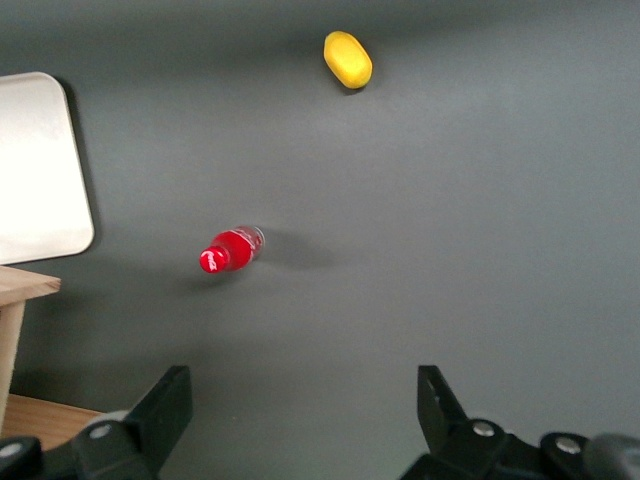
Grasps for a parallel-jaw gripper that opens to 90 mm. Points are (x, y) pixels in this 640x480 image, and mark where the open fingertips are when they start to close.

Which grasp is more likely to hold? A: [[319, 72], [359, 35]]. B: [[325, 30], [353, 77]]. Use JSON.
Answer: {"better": "A", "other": "finger_hits_object"}

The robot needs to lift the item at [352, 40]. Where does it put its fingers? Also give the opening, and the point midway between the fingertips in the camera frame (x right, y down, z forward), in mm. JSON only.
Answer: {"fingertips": [[327, 78], [366, 47]], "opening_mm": 72, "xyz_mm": [32, -260, 562]}

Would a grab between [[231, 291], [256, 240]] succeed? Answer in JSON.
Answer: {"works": false, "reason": "misses"}

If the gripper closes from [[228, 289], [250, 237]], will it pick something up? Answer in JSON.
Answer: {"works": false, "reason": "slips"}

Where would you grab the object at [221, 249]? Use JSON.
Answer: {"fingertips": [[197, 235], [249, 267]]}

